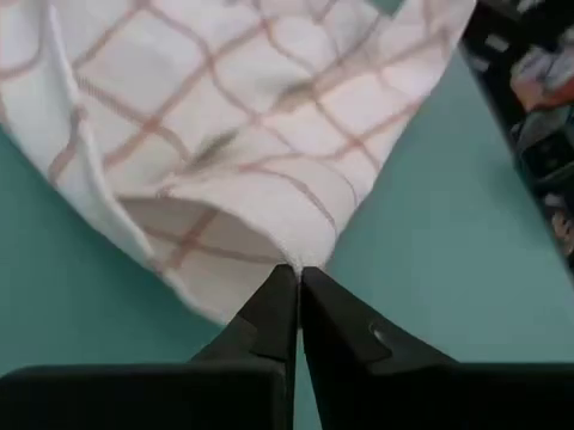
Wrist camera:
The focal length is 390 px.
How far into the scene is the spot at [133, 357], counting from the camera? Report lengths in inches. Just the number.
5.6
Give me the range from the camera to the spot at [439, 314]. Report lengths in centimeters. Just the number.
23.4
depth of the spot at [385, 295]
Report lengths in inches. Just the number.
8.7
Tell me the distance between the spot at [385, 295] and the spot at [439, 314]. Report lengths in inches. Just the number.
1.5
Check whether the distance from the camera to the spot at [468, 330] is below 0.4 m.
yes
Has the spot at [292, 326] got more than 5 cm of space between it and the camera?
yes
